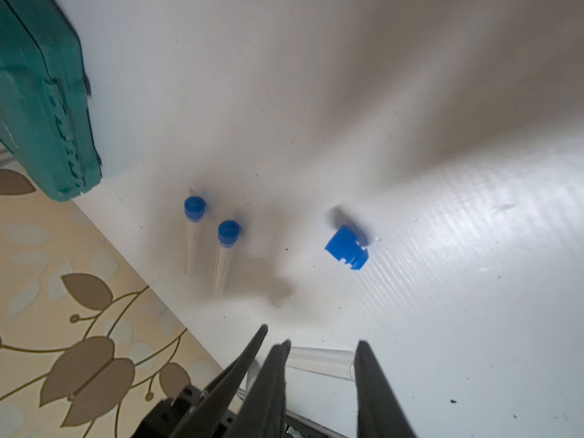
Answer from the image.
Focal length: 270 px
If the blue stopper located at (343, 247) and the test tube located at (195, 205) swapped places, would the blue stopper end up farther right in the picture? no
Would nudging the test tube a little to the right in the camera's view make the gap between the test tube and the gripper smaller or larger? smaller
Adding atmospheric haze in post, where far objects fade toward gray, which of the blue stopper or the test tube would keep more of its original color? the blue stopper
